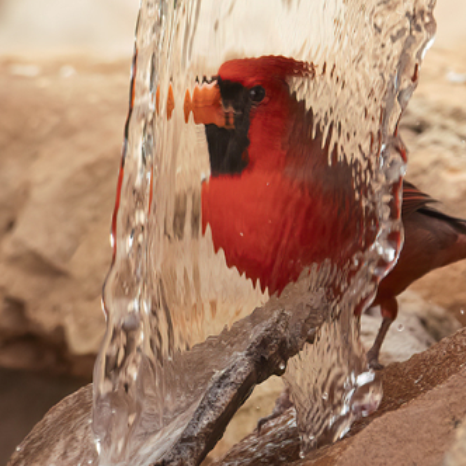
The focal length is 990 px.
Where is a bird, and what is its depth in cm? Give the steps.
Pixel: (308, 191)
Edge pixels: (184, 107), (431, 270)
Size in the image = sqrt((431 - 184)^2 + (270 - 107)^2) = 296 px
Physical size ≈ 14.5 cm
Distance from the camera = focal length * physical size / size in the image = 990 * 14.5 / 296 = 48.5 cm
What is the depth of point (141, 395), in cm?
45.7
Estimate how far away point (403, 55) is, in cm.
49.1
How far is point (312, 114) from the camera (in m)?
0.494
